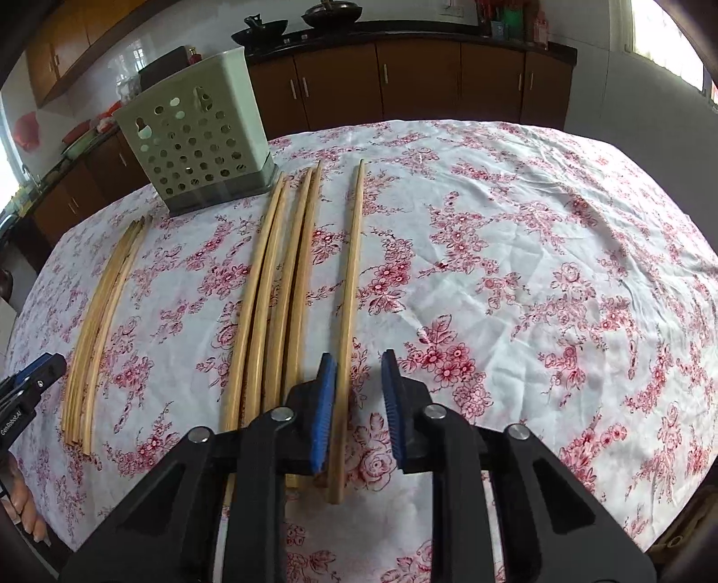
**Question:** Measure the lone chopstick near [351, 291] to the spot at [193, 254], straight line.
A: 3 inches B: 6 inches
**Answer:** B: 6 inches

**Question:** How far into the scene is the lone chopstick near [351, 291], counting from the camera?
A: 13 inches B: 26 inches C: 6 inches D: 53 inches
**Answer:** C: 6 inches

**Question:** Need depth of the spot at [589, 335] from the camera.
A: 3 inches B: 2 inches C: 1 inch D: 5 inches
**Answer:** D: 5 inches

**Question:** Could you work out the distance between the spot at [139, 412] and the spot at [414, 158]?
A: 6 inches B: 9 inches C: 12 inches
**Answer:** C: 12 inches

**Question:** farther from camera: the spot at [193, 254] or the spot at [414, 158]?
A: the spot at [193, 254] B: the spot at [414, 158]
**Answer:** B: the spot at [414, 158]

